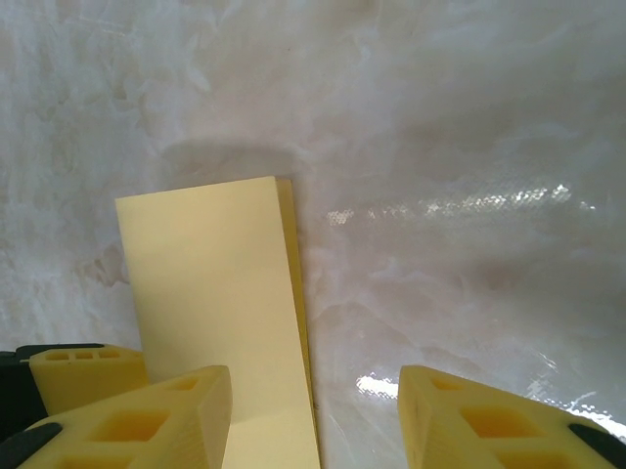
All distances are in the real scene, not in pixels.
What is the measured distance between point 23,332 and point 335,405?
1.217ft

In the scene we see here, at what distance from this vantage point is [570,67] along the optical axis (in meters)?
0.10

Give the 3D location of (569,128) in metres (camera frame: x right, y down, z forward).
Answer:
(0.065, -0.028, 0.097)

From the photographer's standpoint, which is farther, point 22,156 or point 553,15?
point 22,156

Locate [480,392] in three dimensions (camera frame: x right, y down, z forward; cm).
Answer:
(3.2, 3.0, 7.4)

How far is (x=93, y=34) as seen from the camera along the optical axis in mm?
219

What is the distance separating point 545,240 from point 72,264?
0.989 ft

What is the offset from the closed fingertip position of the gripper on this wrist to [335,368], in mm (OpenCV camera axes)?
(8, 16, 59)

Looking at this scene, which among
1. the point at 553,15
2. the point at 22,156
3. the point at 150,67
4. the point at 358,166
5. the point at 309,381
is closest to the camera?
the point at 553,15

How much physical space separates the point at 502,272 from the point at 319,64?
3.64 inches

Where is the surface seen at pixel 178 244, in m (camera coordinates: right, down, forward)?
(-0.054, 0.002, 0.154)

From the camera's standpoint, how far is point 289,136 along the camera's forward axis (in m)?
0.15

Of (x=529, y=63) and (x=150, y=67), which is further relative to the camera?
(x=150, y=67)

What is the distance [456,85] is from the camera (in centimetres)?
11.1

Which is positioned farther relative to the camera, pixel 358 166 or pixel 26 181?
pixel 26 181

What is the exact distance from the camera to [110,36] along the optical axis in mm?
210

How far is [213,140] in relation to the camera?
174mm

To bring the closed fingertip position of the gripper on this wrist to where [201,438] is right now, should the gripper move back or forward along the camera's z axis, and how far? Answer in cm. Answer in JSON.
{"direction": "back", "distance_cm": 2.2}

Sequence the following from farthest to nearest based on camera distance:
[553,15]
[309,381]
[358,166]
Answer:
[309,381], [358,166], [553,15]

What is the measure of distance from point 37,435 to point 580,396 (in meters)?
0.12

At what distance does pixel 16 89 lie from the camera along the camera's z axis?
0.29m

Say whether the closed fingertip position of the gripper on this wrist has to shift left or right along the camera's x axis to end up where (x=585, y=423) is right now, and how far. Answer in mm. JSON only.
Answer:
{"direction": "right", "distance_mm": 45}

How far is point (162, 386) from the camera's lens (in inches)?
3.07

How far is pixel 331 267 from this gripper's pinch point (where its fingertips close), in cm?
5.9

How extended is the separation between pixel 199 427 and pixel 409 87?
108 mm

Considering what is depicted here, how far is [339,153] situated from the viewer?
0.449 ft

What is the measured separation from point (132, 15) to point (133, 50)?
1.7cm
